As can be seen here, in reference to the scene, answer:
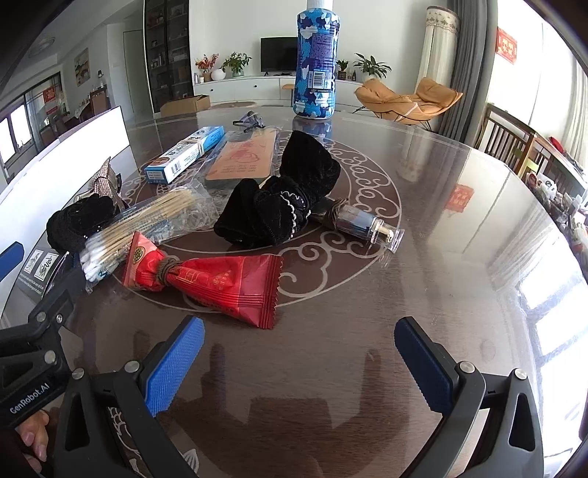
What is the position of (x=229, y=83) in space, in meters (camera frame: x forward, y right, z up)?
(2.106, -0.835, 2.075)

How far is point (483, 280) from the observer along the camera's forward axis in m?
0.152

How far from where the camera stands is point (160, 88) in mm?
2176

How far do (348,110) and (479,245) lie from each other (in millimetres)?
2637

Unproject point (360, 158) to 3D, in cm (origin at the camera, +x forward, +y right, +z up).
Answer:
(28.0, 8.5, 12.8)

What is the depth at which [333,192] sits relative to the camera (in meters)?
0.219

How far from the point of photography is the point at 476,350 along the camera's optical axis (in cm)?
11.2

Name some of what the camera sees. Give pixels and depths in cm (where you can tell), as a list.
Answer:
- tall blue camouflage bottle [316,63]: 30.1 cm
- cotton swabs [147,224]: 15.5 cm
- dark round table [423,279]: 15.2 cm
- small glass bottle [368,228]
- red tied packet [217,279]: 11.4 cm
- black velvet scrunchie [283,206]: 14.5 cm

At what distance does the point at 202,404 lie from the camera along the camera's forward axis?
0.307 ft

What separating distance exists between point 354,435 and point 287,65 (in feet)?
9.880

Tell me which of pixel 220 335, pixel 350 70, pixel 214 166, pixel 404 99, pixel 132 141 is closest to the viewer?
pixel 220 335

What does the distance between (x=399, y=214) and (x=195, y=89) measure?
3230mm

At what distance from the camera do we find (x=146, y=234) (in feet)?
0.496

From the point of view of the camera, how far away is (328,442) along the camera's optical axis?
0.275 ft

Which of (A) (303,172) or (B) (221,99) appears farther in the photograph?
(B) (221,99)

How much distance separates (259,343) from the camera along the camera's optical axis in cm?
12.0

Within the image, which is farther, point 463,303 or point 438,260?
point 438,260

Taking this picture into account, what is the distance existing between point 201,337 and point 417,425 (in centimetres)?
13.0
